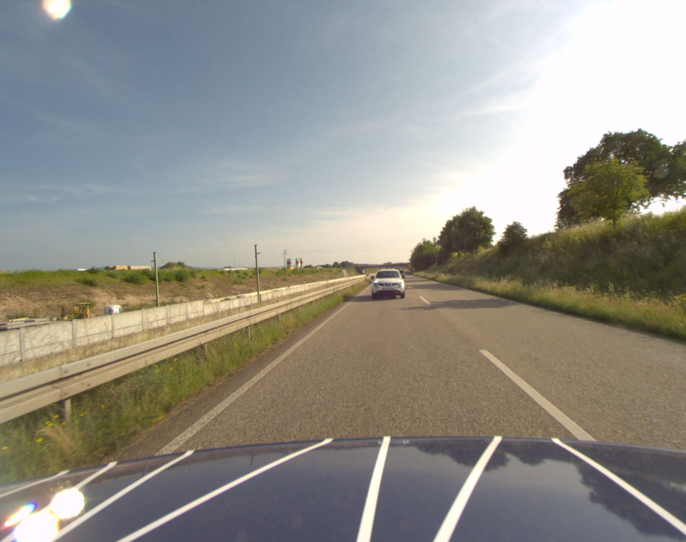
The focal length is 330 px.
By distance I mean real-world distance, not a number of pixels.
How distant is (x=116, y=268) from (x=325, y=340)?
257ft

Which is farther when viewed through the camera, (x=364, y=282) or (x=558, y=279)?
(x=364, y=282)

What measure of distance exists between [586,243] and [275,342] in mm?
18806

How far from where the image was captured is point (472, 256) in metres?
44.7

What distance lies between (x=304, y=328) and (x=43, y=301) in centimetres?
5338

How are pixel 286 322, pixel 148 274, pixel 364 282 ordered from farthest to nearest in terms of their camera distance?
pixel 148 274
pixel 364 282
pixel 286 322

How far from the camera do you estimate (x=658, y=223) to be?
13334 mm

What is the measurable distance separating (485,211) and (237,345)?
145ft

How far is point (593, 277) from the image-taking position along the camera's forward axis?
44.8 ft

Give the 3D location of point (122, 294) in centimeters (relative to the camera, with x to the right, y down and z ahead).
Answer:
(-3501, 383, 5879)

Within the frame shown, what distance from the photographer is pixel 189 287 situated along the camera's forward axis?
74.9 meters

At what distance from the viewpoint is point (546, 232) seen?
25646 millimetres

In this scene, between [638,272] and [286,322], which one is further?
[638,272]

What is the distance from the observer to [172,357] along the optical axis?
4.95 metres

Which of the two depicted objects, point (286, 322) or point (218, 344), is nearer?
point (218, 344)

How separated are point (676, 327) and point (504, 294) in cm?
946

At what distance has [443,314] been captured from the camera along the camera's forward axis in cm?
1080

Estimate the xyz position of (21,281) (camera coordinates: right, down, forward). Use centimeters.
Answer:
(-4212, 149, 5022)

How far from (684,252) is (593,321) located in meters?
6.18

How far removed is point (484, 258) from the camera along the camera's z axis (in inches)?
1447

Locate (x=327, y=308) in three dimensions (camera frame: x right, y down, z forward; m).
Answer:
(-0.50, 1.52, 13.41)

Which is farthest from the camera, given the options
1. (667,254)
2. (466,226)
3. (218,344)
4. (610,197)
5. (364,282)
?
(466,226)

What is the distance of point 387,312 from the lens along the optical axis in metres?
12.5
